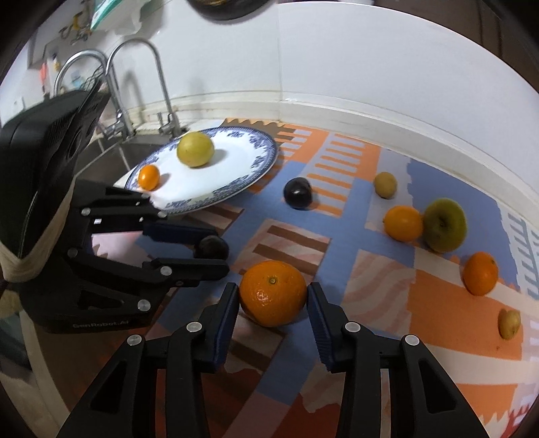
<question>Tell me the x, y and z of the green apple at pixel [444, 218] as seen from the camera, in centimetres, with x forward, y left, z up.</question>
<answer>(12.9, -14.3, 1.2)</answer>
